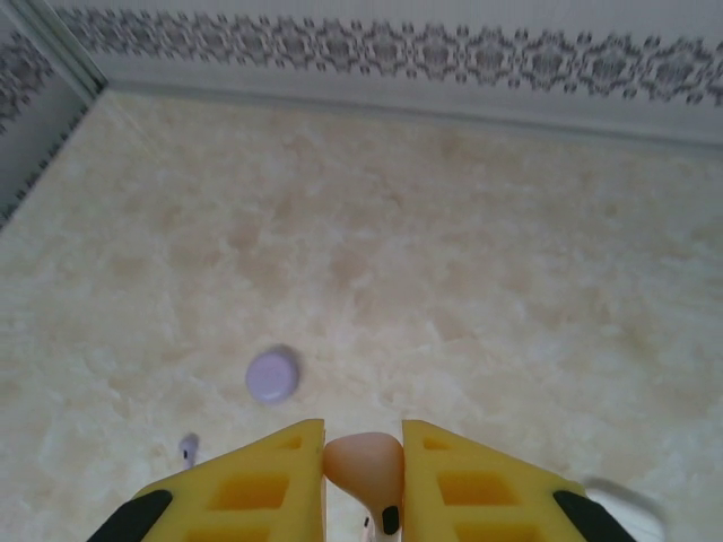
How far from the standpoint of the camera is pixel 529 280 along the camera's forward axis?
1.427 ft

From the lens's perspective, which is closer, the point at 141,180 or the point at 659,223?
the point at 659,223

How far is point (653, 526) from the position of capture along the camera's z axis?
315 mm

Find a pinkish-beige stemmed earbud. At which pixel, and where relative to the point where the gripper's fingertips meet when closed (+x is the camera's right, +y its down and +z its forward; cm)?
(364, 465), offset (0.0, 0.2, -0.7)

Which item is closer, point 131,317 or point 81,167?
point 131,317

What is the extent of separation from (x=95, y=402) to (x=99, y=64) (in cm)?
54.9

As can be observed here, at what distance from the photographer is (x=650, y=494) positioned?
0.341 m

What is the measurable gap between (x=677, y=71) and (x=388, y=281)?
1.145ft

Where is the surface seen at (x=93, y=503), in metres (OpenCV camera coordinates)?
(-0.251, 0.212, 0.410)

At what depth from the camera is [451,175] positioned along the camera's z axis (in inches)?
19.93

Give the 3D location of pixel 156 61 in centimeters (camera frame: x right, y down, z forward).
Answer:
(-30.6, -31.9, 65.5)

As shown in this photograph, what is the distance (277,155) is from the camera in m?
0.567

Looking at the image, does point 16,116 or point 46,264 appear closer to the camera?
point 46,264

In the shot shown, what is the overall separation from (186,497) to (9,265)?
2.159ft

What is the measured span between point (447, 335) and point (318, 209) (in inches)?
8.29

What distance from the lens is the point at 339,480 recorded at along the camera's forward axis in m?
0.088

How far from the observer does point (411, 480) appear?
2.67 inches

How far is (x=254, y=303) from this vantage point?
477 mm
